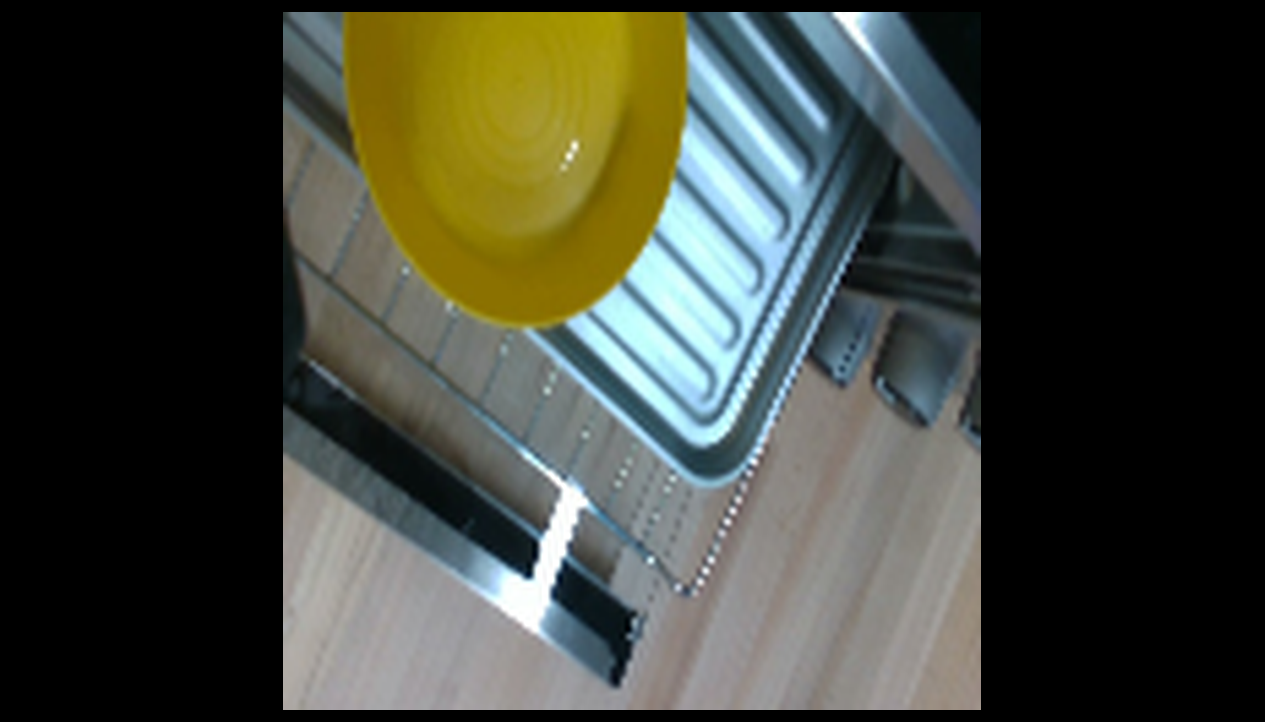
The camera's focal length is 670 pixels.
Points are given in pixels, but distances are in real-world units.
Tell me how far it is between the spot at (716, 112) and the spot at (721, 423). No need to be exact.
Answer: approx. 0.10 meters
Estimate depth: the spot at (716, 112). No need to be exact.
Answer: approx. 0.30 meters
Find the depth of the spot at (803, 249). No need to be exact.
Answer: approx. 0.31 meters
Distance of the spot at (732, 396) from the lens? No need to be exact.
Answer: approx. 0.31 meters
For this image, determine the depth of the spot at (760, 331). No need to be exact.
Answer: approx. 0.31 meters
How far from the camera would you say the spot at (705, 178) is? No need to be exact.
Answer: approx. 0.30 meters
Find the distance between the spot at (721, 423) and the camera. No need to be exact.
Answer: approx. 0.31 meters
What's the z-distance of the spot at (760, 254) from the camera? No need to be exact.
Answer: approx. 0.31 meters
